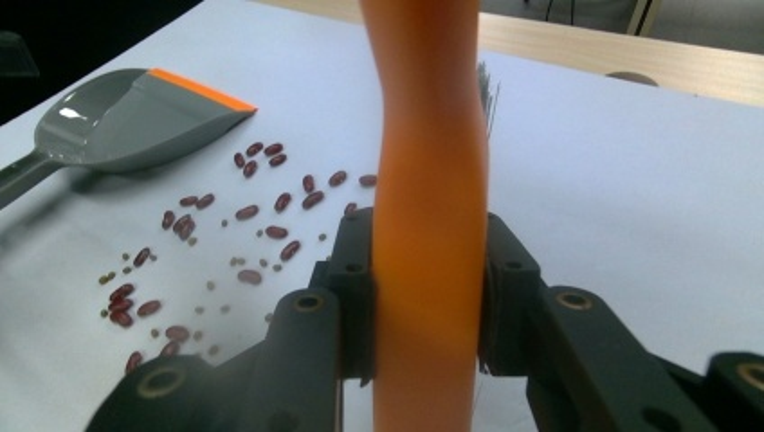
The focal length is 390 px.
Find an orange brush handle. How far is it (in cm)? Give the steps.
Pixel: (427, 245)
Edge pixels: (373, 217), (485, 213)
Span in the image = √((485 - 373)² + (217 - 213)²) = 112 px
Real span ≈ 2.3 cm
Distance from the camera = focal length · real span / span in the image = 390 · 2.3 / 112 = 8.0 cm
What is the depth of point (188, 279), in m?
0.263
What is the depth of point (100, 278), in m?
0.276
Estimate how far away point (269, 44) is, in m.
0.444
